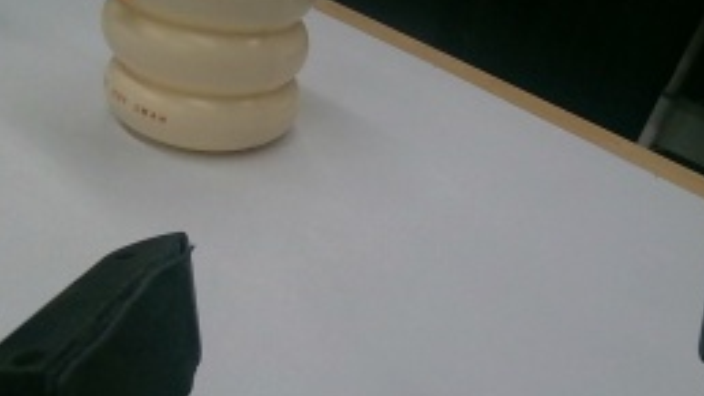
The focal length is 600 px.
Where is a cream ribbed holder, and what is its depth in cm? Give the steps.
Position in the image: (203, 28)
Opposite edges: (105, 30), (304, 30)
Span in the image = 304 - 105 = 199 px
True span ≈ 9.4 cm
Distance = focal length * true span / span in the image = 600 * 9.4 / 199 = 28.3 cm
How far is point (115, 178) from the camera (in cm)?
27.6
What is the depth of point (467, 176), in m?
0.361
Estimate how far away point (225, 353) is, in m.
0.208
